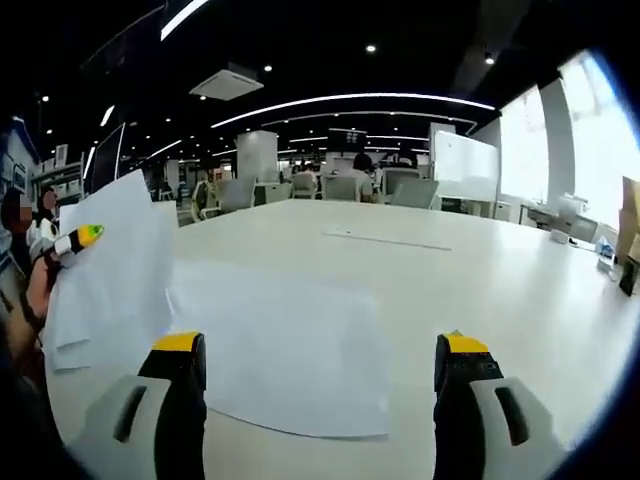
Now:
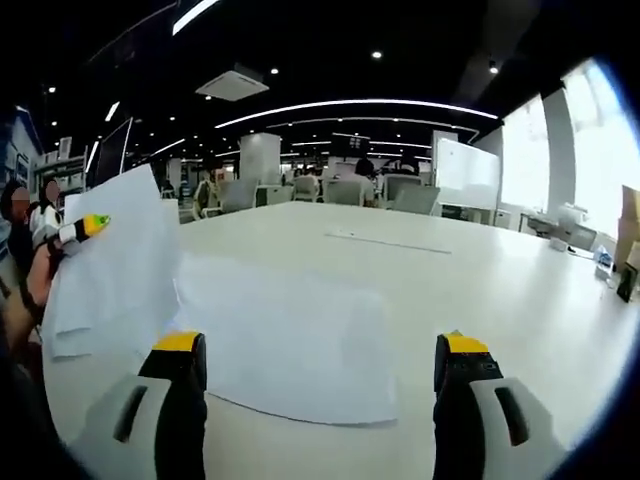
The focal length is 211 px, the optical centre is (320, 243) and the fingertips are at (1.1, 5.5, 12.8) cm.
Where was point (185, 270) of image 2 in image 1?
[181, 276]
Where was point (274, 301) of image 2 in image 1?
[269, 306]
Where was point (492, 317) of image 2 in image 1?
[491, 309]
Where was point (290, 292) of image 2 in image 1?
[285, 297]
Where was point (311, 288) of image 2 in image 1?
[306, 292]
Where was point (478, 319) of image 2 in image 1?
[477, 311]
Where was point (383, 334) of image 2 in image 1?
[379, 338]
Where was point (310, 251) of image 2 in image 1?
[306, 252]
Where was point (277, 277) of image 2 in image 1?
[272, 281]
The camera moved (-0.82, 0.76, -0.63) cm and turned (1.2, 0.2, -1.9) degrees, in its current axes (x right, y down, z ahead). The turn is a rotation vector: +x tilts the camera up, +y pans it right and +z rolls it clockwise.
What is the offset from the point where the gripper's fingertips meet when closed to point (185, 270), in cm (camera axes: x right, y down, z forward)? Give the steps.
In image 1: (181, 276)
Lens distortion: too large to triangulate
Depth by eye ≈ 27.7 cm
Right of the camera ≈ -21.0 cm
Down from the camera ≈ 4.3 cm
Offset = (right, down, depth) - fingertips = (-21.0, 4.3, 27.7) - (1.1, 5.5, 12.8) = (-22.1, -1.2, 14.9) cm
Between the fingers? no
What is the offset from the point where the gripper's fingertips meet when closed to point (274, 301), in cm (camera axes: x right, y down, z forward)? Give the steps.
In image 1: (269, 306)
Lens distortion: small
With the camera's turn undone = (269, 306) rotated by (-1.2, -0.2, 1.9) degrees = (266, 309)
Shift in x = 266 - 274 = -8 px, too small to triangulate
Depth by eye ≈ 22.2 cm
Right of the camera ≈ -5.1 cm
Down from the camera ≈ 6.4 cm
Offset = (right, down, depth) - fingertips = (-5.1, 6.4, 22.2) - (1.1, 5.5, 12.8) = (-6.2, 0.9, 9.4) cm
Between the fingers? no
